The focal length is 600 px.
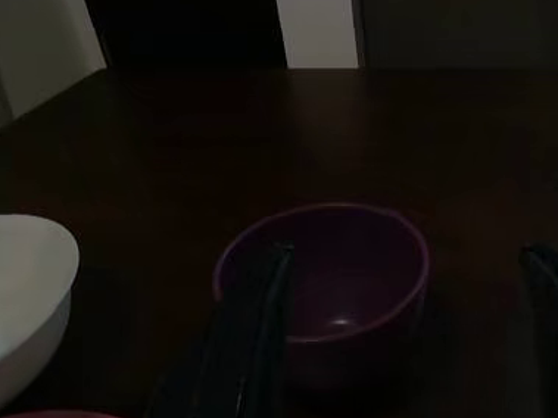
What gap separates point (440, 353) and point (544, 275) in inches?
7.87

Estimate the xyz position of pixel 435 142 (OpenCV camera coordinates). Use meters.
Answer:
(0.128, -0.055, 0.474)

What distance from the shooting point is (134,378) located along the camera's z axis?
0.30 metres

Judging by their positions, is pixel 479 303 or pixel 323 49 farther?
pixel 323 49

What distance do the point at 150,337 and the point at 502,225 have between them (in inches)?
8.66

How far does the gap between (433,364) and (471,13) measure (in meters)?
0.72

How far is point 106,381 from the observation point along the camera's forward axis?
306mm

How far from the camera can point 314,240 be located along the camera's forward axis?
0.30 meters

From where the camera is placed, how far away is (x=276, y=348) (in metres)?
0.08

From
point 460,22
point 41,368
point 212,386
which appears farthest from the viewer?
point 460,22

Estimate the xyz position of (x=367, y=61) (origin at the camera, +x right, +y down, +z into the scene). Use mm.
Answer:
(147, -245, 964)

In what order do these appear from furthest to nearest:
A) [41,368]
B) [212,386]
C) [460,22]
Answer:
[460,22]
[41,368]
[212,386]

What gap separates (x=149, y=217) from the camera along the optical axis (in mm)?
448

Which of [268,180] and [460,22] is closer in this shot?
[268,180]

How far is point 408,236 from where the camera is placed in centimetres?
28.1

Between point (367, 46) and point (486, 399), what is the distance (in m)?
0.78

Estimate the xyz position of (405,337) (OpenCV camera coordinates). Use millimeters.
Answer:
(53, 53, 243)

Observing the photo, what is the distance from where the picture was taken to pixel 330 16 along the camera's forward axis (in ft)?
3.02

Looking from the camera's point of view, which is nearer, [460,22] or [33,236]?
[33,236]

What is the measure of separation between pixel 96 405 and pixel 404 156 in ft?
0.93

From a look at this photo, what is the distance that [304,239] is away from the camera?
303 millimetres

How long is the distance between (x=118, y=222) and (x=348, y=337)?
26.4 centimetres

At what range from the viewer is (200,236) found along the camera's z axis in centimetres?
41.3
